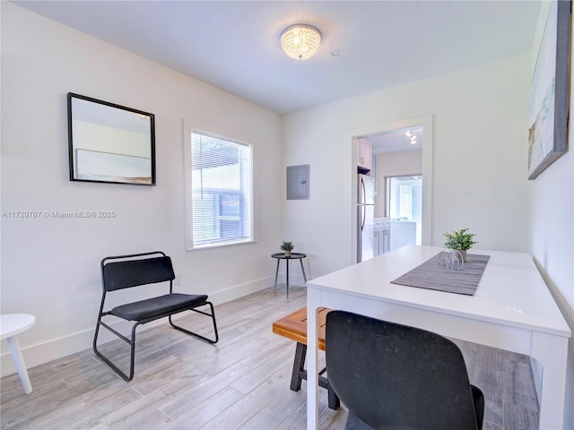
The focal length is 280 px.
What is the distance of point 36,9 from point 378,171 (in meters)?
6.07

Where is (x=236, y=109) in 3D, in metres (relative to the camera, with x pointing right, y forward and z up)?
(-0.63, 3.49, 1.32)

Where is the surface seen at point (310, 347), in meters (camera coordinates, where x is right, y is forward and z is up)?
(0.11, 1.32, -0.62)

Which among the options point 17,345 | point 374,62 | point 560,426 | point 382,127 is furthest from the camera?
point 382,127

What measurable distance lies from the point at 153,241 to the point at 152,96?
1.39 meters

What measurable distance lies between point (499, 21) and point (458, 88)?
78cm

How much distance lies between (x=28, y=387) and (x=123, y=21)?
2.54 metres

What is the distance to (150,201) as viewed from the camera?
2664 mm

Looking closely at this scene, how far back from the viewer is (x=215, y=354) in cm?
218

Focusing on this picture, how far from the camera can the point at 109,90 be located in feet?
7.77

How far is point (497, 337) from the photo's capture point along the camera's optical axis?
87cm

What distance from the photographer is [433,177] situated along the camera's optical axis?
3008mm

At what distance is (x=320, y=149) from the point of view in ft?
12.5

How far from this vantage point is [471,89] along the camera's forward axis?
276cm

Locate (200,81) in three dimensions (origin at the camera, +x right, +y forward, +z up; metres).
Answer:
(-0.95, 3.05, 1.47)

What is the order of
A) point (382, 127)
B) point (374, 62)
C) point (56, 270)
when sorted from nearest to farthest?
point (56, 270) < point (374, 62) < point (382, 127)

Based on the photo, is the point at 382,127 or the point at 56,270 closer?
the point at 56,270

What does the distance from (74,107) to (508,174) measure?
377cm

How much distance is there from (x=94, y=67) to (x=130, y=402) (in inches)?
97.7

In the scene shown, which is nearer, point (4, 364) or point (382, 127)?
point (4, 364)

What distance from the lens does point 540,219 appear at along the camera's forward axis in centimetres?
182

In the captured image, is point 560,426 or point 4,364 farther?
point 4,364

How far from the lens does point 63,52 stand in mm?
2119
